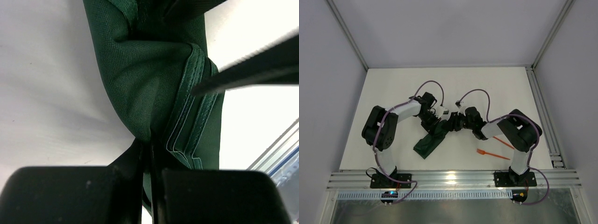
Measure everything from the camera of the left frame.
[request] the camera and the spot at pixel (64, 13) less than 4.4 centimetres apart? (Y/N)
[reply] N.
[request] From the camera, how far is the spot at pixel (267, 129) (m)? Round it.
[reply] 0.22 metres.
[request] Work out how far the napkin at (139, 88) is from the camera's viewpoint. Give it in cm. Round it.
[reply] 11 centimetres.
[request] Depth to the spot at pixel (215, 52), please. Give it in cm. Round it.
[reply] 14 centimetres.
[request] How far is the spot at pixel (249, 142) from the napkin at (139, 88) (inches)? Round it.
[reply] 7 inches.
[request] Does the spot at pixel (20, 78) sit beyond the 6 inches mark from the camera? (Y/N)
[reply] N.
